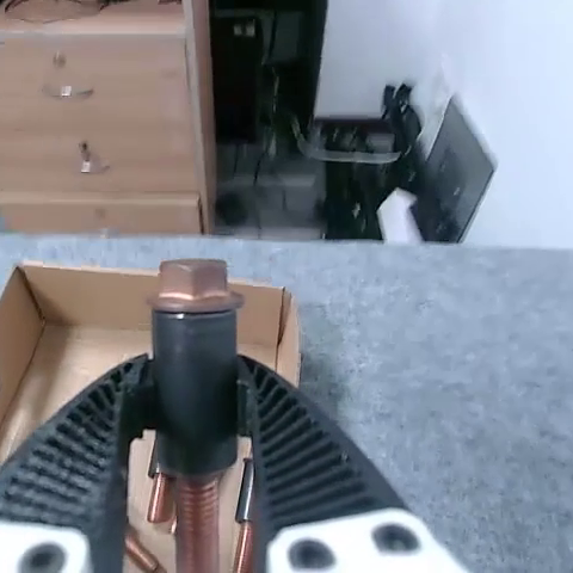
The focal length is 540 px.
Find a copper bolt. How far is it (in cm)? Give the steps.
Position in the image: (195, 283)
Edge pixels: (158, 285), (228, 285)
Size in the image = 228 - 158 = 70 px
Real size ~ 1.6 cm
Depth = focal length * real size / size in the image = 540 * 1.6 / 70 = 12.3 cm
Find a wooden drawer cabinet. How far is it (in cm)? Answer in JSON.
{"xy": [68, 108], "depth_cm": 100.2}
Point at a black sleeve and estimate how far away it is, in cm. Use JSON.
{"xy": [195, 351], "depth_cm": 11.8}
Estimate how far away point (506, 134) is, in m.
0.871
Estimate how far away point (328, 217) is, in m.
1.283
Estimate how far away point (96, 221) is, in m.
1.188
